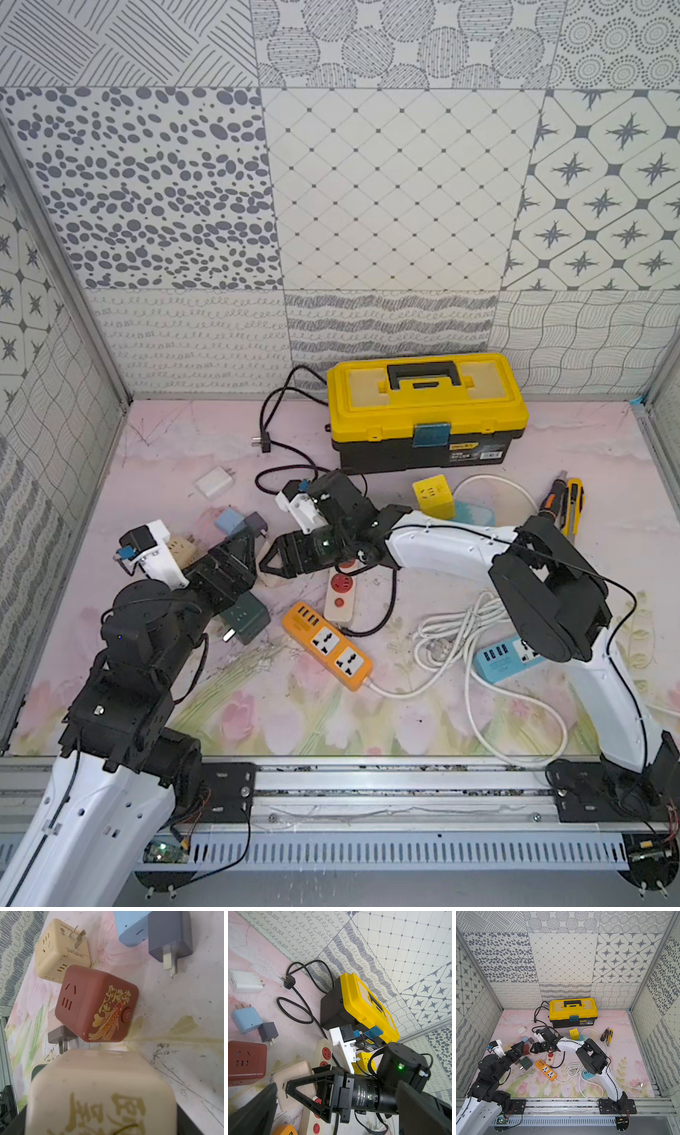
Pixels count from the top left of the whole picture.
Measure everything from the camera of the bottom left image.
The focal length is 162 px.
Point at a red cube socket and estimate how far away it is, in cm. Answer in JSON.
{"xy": [96, 1003], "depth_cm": 12.9}
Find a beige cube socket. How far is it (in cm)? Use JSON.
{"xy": [61, 948], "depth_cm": 19.4}
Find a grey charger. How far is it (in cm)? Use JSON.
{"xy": [171, 928], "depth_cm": 12.2}
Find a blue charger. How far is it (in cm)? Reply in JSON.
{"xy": [135, 911], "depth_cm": 15.1}
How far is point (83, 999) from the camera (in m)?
0.14
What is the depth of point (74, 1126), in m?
0.06
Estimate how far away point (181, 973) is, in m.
0.14
